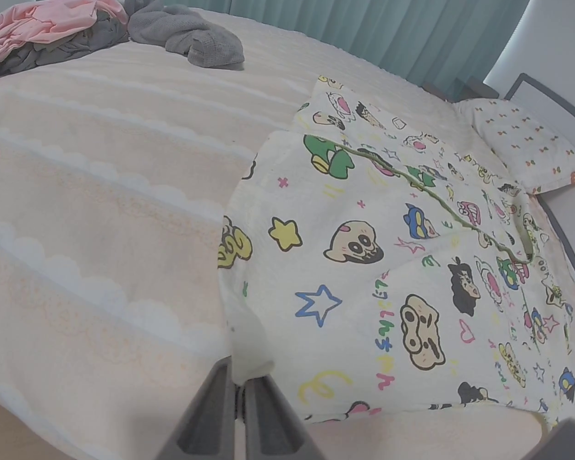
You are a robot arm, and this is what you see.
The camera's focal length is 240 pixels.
<question>please estimate depth for the point at (62, 423)</question>
<answer>Approximately 5.4 cm.</answer>
<question>does the camera sit more than 90 cm from the point at (281, 26)
True or false?</question>
<answer>True</answer>
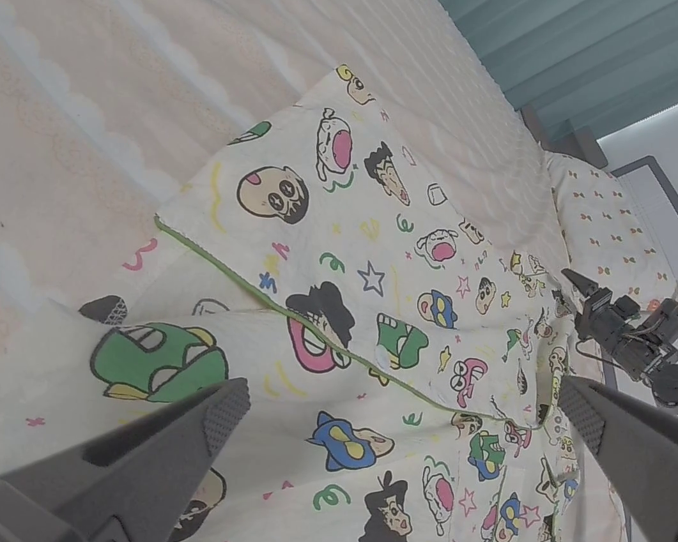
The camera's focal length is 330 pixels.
<question>please estimate depth for the point at (413, 327)</question>
<answer>Approximately 23.9 cm.</answer>
<question>does the camera sit more than 10 cm from the point at (257, 6)
True or false?</question>
<answer>True</answer>
